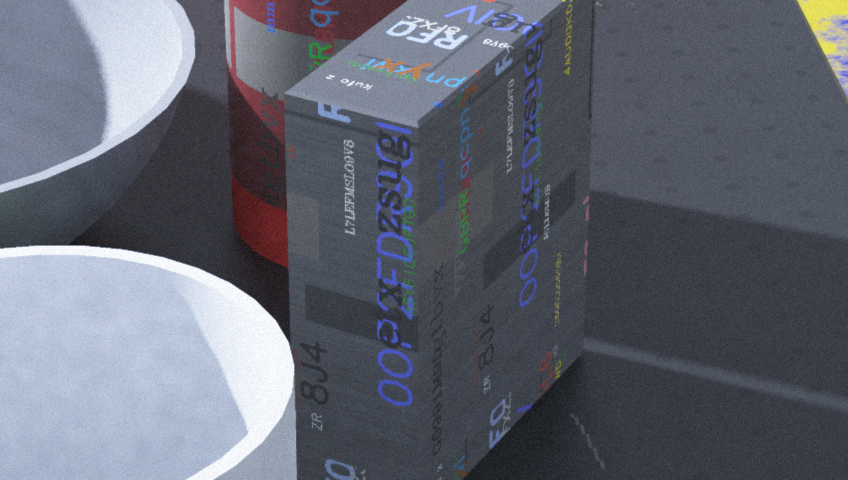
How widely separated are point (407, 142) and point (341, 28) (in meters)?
0.101

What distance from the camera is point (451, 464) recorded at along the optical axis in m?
0.547

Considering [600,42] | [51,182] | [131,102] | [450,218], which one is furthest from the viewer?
[600,42]

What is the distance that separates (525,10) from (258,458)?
0.481 ft

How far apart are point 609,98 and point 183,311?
0.838ft

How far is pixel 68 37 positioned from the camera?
2.199 ft

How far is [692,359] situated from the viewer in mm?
596

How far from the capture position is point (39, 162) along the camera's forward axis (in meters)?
0.660

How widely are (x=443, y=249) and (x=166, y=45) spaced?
143 mm

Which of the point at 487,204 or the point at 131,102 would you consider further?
the point at 131,102

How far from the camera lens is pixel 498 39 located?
1.728 feet

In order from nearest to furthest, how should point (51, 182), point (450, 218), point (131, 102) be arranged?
point (450, 218) < point (51, 182) < point (131, 102)

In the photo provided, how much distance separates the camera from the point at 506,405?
0.565 m

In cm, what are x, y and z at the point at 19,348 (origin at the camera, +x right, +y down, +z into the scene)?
(-7.2, 1.9, 48.3)

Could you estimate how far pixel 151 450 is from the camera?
0.491 meters

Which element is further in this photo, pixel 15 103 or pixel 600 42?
pixel 600 42

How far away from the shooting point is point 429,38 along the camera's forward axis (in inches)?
20.75

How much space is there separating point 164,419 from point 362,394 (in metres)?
0.057

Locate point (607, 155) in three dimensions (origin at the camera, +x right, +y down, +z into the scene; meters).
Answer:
(0.046, -0.021, 0.678)

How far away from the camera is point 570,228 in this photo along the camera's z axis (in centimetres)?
57.3

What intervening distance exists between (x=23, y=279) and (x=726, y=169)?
0.804 ft

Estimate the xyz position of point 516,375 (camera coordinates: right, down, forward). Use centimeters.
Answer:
(1.9, 2.8, 56.6)

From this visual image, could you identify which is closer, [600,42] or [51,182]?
[51,182]
